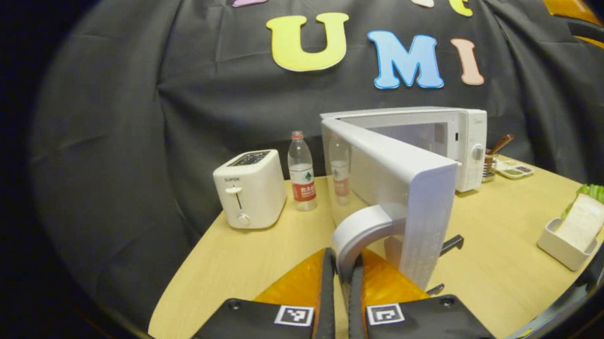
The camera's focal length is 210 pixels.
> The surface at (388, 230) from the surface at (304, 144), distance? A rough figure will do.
0.48m
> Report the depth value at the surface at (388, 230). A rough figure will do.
0.11m
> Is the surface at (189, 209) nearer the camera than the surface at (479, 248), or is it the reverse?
the surface at (479, 248)
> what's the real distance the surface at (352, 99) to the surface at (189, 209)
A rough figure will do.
0.93m
